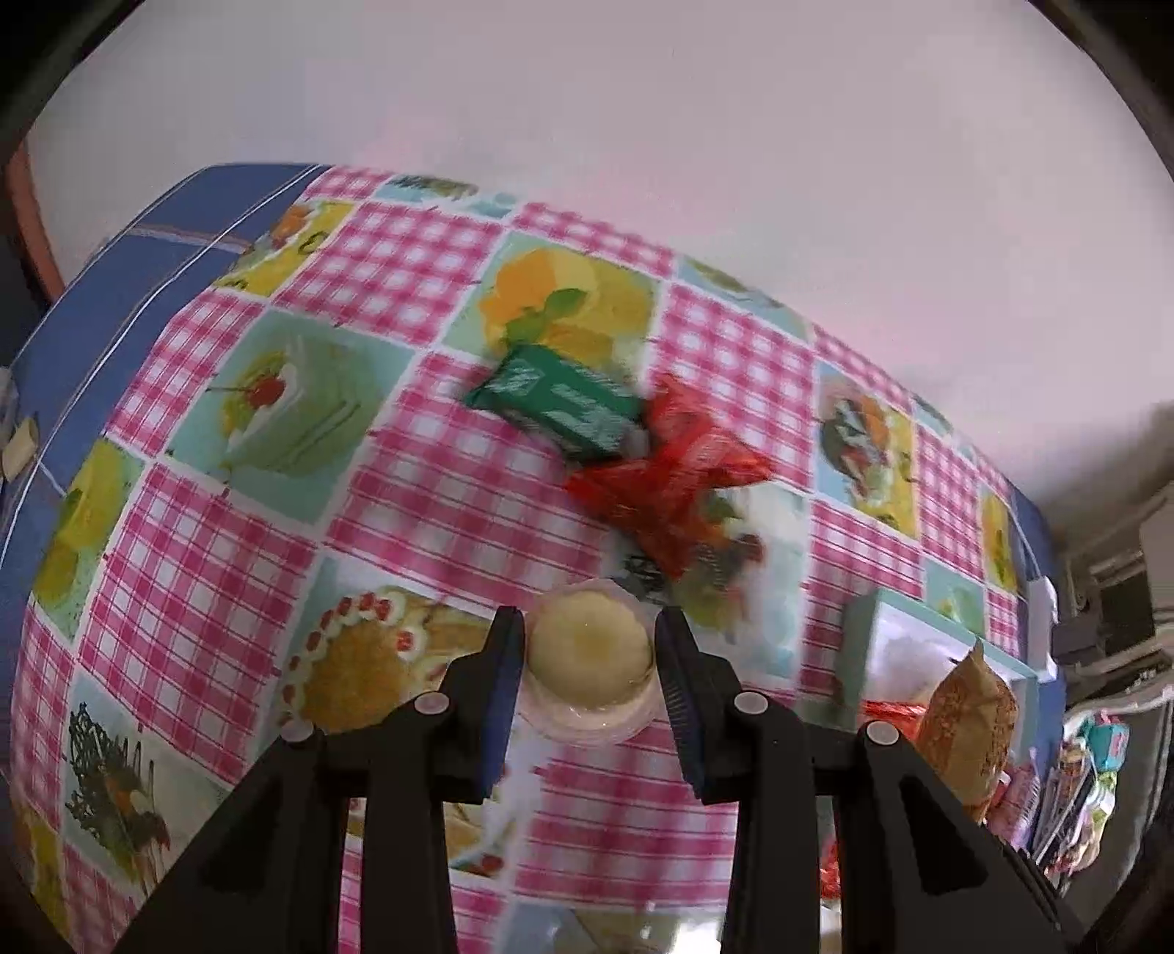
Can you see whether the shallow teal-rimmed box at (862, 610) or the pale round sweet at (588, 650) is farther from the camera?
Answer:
the shallow teal-rimmed box
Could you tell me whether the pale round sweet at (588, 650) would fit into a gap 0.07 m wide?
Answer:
yep
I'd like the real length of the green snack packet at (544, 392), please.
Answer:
~2.7 in
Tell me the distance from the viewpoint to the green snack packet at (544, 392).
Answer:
~8.2 in
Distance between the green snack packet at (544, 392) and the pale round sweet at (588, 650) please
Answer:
~5.6 in
